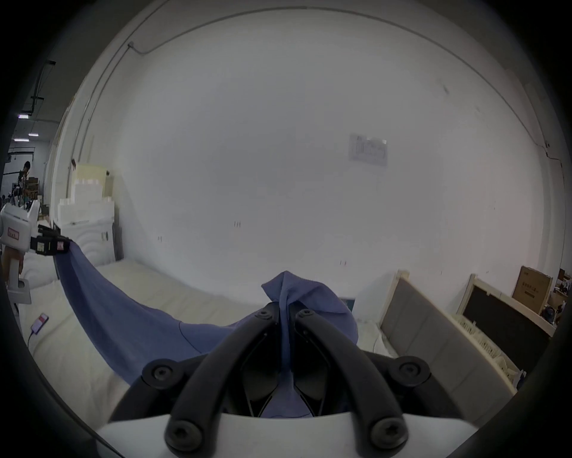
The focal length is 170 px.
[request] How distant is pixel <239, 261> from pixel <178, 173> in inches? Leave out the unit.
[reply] 28.2
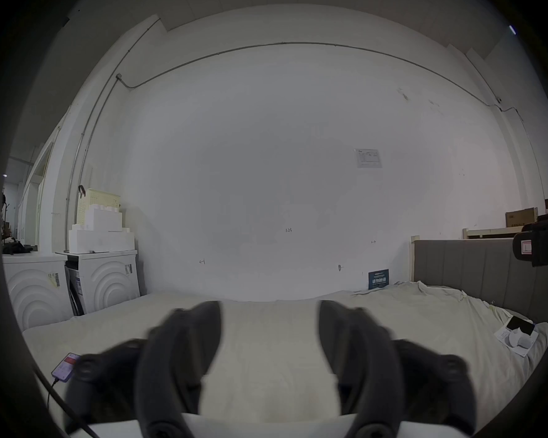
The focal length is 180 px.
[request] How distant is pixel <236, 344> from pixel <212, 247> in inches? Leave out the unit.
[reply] 30.8
